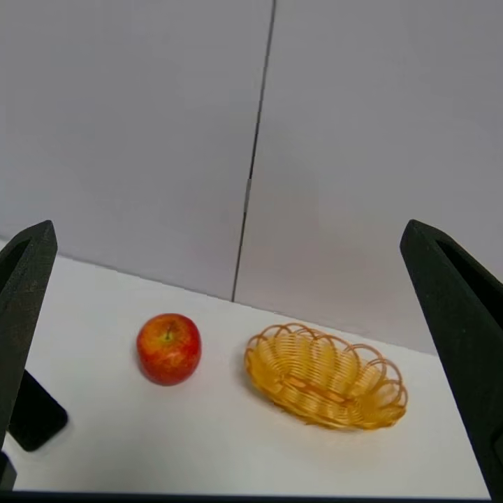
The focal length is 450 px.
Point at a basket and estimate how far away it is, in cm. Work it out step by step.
Position in the image: (325, 378)
Edge pixels: (245, 355), (405, 405)
Apparent span = √((405 − 245)² + (405 − 355)²) = 168 px
Real span ≈ 18.1 cm
Depth = focal length × real span ÷ apparent span = 450 × 18.1 ÷ 168 = 48.5 cm
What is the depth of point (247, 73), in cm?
44.7
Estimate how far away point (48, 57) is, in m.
0.512
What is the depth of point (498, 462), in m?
0.079
